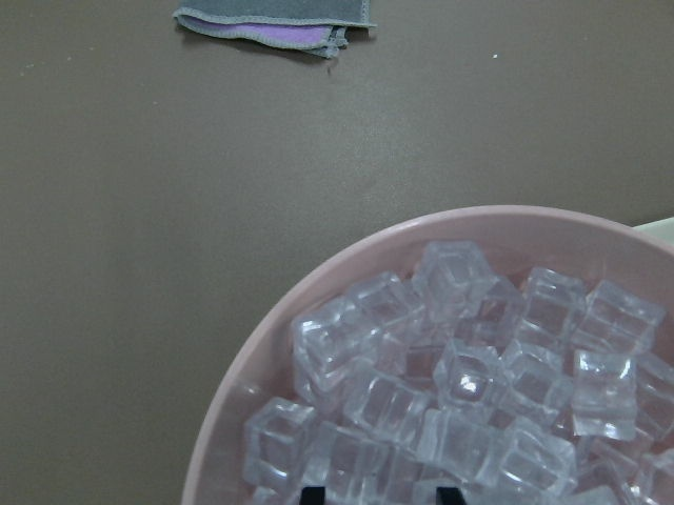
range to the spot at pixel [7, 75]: 0.337 m
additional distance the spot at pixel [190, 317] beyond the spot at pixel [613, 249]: 0.096 m
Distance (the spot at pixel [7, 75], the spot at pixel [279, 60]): 0.191 m
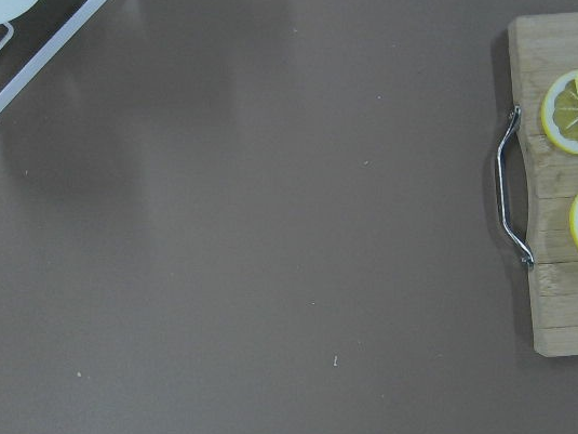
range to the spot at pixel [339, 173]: 0.362 m
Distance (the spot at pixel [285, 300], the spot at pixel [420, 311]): 0.097 m
